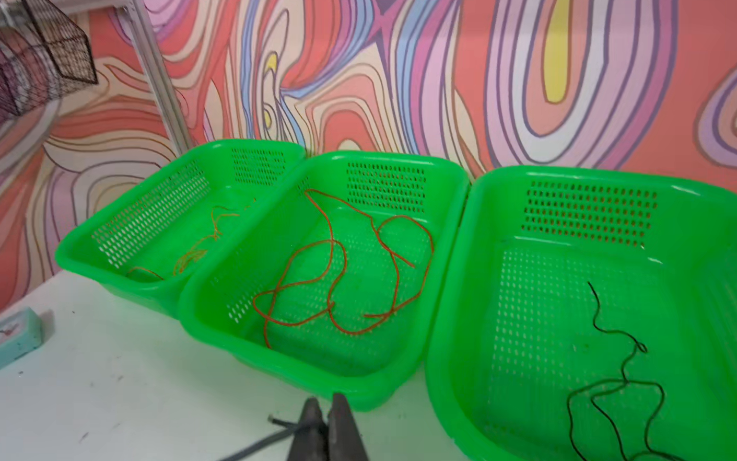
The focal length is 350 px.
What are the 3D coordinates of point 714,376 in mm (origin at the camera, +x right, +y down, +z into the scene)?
(305, 120, 369)

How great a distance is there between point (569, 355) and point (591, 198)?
195 mm

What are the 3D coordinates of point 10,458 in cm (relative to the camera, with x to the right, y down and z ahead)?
(-38.3, 22.9, 33.5)

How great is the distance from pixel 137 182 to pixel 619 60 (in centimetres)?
85.6

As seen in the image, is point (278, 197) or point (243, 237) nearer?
point (243, 237)

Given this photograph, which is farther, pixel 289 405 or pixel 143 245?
pixel 143 245

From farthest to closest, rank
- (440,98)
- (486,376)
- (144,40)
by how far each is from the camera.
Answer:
1. (144,40)
2. (440,98)
3. (486,376)

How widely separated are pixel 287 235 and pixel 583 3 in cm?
44.8

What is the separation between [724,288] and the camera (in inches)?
15.76

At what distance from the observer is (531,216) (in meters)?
0.515

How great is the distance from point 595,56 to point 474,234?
23.8 centimetres

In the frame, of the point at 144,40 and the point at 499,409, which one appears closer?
the point at 499,409

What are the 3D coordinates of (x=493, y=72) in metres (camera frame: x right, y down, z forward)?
(0.160, -0.196, 0.481)

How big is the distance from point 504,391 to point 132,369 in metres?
0.424

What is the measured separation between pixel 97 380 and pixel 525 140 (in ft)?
2.064

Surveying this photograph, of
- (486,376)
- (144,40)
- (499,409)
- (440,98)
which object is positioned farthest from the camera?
(144,40)

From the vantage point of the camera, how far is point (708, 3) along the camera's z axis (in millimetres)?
380

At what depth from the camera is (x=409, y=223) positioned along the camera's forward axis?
22.76 inches

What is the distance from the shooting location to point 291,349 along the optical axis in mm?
416

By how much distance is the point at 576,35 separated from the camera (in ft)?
1.407

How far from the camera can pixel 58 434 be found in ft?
1.155

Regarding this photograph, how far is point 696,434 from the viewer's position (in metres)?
0.337

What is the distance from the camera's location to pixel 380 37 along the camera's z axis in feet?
1.682
